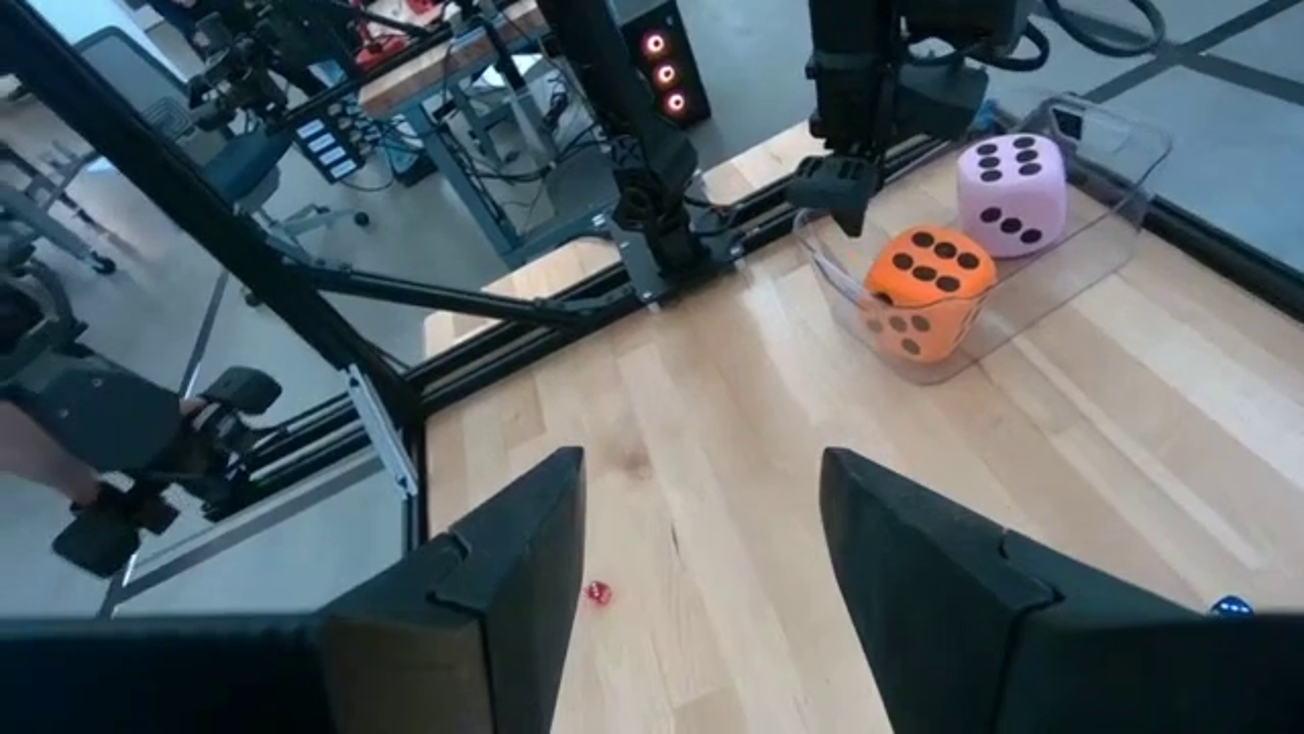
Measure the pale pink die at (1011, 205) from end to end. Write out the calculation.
Real size ≈ 10.8 cm
Opposite edges: (1011, 135), (1011, 257)
Apparent size = 257 − 135 = 122 px
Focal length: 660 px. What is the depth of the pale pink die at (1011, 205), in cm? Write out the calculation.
Depth = focal length × real size / apparent size = 660 × 10.8 / 122 = 58.4 cm
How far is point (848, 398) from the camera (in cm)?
57.1
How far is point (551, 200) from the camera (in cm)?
237.3
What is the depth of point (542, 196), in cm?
240.5
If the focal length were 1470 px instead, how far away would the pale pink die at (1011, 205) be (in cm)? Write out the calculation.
Depth = focal length × real size / apparent size = 1470 × 10.8 / 122 = 130.1 cm
